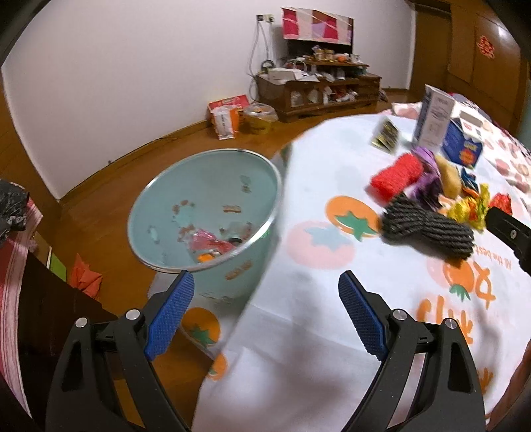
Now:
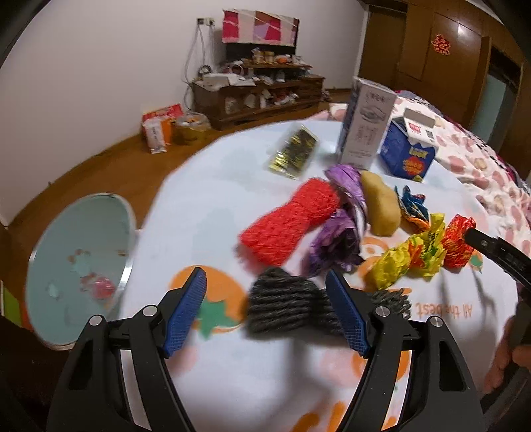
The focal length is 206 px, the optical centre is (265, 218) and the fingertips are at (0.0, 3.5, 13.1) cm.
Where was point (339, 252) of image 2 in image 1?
[428, 198]
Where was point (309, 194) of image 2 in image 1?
[408, 161]
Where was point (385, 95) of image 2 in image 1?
[448, 100]
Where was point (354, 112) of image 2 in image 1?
[427, 111]
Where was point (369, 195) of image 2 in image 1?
[440, 168]
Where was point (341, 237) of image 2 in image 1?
[431, 186]
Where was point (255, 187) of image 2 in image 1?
[366, 155]
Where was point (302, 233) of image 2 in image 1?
[406, 184]
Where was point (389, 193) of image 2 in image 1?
[453, 169]
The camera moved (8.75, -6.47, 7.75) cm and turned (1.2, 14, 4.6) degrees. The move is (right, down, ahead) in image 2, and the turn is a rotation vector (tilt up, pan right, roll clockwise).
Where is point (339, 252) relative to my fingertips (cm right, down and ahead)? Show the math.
In image 1: (428, 198)
Lens distortion: too large to triangulate
Depth ≈ 16.1 cm
Right of the camera ≈ 6.1 cm
Down from the camera ≈ 2.8 cm
From the fingertips = (right, down, depth) - fingertips = (6.1, 2.8, 16.1) - (0.0, 3.5, 13.1) = (6.1, -0.7, 3.0) cm
Would closing now pinch that exact spot? no
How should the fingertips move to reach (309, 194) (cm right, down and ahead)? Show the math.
In image 1: (408, 161)
Lens distortion: too large to triangulate
Depth ≈ 19.1 cm
Right of the camera = (x - centre x) · depth / focal length = (309 - 265) · 19.1 / 206 = 4.1 cm
Down from the camera = (y - centre y) · depth / focal length = (194 - 218) · 19.1 / 206 = -2.2 cm
From the fingertips = (right, down, depth) - fingertips = (4.1, -2.2, 19.1) - (0.0, 3.5, 13.1) = (4.1, -5.7, 6.0) cm
Would closing now pinch that exact spot? no
